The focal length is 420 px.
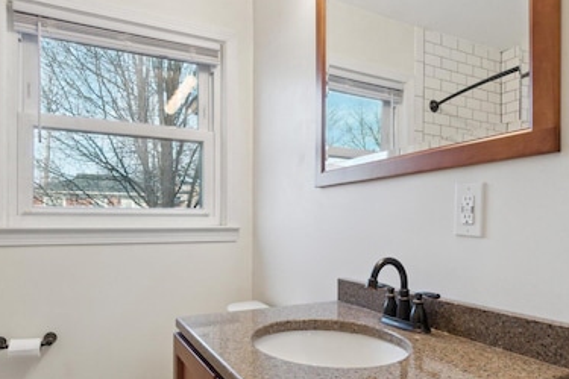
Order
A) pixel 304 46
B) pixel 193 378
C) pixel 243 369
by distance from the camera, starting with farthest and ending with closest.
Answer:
pixel 304 46 → pixel 193 378 → pixel 243 369

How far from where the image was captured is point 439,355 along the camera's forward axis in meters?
0.81

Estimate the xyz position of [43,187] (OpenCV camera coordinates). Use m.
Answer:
(-1.04, 0.00, 1.94)

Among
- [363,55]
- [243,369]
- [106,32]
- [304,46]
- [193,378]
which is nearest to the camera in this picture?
[243,369]

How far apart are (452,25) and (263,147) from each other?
118 cm

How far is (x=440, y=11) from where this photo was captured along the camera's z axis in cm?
113

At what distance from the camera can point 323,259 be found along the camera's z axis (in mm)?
1553

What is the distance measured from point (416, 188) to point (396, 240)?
163 millimetres

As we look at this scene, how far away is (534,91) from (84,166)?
72.4 inches

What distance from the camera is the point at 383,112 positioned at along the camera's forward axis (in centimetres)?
130

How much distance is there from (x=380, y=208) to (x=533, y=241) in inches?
19.7

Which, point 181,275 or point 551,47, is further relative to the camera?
point 181,275

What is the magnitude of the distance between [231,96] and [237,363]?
1.65 m

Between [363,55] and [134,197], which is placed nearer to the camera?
[363,55]

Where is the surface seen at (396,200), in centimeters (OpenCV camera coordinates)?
(33, 4, 120)

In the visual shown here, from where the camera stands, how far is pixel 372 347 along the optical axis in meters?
1.04

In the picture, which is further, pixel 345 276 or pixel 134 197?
pixel 134 197

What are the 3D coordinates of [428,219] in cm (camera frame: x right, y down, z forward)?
(38, 8, 108)

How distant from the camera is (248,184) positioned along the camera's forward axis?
2236 millimetres

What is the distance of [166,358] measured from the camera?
1.99 metres

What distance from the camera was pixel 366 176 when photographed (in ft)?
4.31

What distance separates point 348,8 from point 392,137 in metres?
0.52

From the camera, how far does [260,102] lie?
216cm
